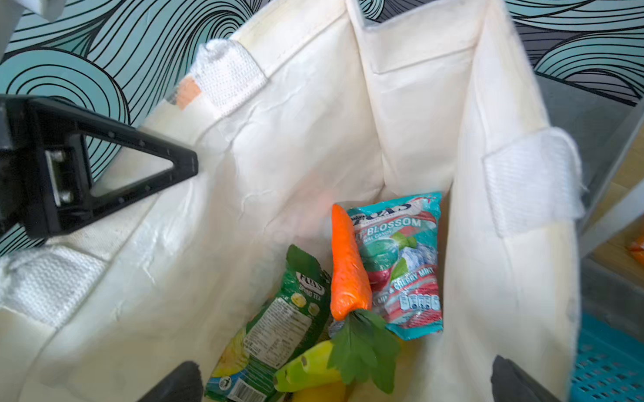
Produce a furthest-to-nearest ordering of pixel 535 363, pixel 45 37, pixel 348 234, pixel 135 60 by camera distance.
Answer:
pixel 135 60, pixel 45 37, pixel 348 234, pixel 535 363

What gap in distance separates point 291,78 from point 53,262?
6.96 inches

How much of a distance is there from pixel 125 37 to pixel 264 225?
38.9 cm

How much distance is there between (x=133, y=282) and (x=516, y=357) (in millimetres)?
223

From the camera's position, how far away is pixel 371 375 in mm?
230

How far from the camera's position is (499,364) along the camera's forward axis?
0.278 ft

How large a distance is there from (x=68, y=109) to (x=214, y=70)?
7.8 cm

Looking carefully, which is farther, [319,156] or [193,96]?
[319,156]

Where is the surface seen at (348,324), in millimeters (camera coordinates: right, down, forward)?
(24, 100, 248)

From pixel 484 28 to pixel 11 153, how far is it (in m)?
0.237

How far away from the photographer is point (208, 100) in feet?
0.667

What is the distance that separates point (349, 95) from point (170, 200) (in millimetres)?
154

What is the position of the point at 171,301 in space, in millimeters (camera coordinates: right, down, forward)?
(-111, 71, 227)

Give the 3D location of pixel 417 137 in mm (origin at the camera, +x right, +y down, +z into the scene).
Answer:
(81, -49, 241)

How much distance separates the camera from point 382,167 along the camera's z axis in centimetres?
34.0

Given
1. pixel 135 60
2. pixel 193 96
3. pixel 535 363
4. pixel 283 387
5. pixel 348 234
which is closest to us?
pixel 535 363

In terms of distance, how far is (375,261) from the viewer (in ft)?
0.977

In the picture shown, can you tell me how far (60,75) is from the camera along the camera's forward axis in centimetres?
44.0

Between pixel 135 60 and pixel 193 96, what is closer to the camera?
pixel 193 96

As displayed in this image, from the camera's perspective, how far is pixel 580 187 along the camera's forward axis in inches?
4.20

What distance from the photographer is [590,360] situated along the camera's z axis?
0.780 feet

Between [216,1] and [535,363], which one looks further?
[216,1]

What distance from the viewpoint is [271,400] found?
11.71 inches
